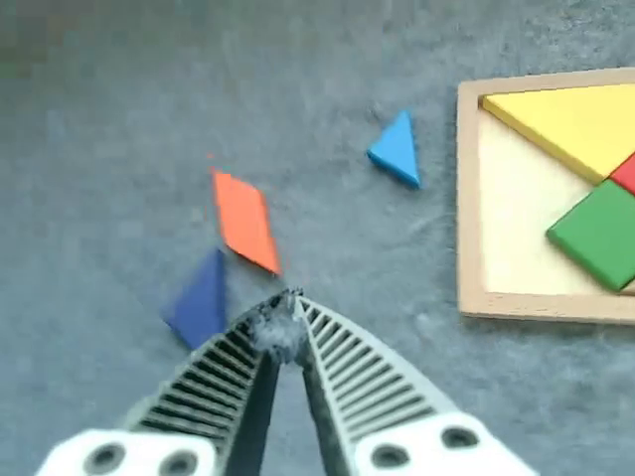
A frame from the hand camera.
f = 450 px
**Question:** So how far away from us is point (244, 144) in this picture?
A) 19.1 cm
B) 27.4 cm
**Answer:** B)

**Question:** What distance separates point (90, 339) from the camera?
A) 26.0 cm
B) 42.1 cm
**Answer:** A)

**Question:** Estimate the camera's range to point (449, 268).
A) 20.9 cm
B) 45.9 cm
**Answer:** A)

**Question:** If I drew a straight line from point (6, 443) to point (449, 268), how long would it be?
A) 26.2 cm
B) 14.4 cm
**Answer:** A)

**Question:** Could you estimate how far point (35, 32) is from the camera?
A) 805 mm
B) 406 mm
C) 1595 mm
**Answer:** B)

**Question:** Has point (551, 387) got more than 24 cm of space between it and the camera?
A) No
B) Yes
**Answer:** A)

